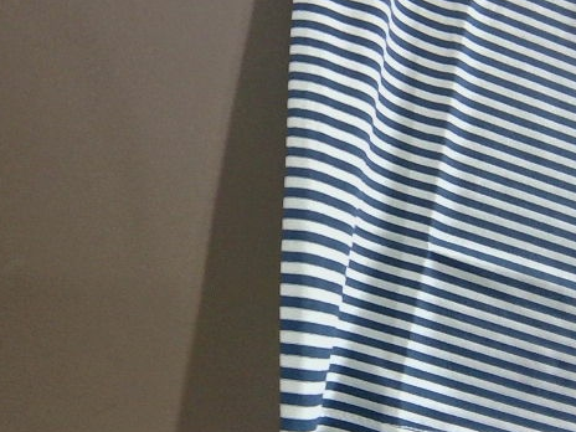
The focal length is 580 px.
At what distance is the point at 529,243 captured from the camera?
0.235 meters

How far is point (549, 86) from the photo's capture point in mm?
240

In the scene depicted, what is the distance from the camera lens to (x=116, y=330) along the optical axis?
19.9 cm

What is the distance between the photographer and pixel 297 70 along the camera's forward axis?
195 mm

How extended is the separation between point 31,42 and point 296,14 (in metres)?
0.094

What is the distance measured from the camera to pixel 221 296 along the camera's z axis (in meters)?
0.207

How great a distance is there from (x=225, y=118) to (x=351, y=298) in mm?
82

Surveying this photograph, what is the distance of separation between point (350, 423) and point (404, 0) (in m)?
0.163

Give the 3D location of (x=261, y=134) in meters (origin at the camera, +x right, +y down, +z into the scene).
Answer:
(-0.010, -0.030, 0.213)

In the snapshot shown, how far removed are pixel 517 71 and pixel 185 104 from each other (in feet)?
0.439

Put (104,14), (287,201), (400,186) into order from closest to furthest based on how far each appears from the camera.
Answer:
(287,201) < (104,14) < (400,186)

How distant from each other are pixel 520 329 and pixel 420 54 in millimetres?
114

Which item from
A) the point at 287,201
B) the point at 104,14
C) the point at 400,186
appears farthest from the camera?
the point at 400,186

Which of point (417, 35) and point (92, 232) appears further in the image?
point (417, 35)

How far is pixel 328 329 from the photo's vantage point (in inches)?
6.73

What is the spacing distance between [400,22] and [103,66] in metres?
0.115

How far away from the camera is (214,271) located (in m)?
0.207

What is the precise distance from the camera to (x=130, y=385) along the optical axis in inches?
7.85

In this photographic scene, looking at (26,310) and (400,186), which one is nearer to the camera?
(26,310)

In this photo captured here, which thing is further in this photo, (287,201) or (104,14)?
(104,14)

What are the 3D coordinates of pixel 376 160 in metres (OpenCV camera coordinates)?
(0.034, -0.021, 0.223)

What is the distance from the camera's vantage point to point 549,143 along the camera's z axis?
23.9 centimetres

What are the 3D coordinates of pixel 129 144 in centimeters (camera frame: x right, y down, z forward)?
(-5.7, -2.6, 20.3)
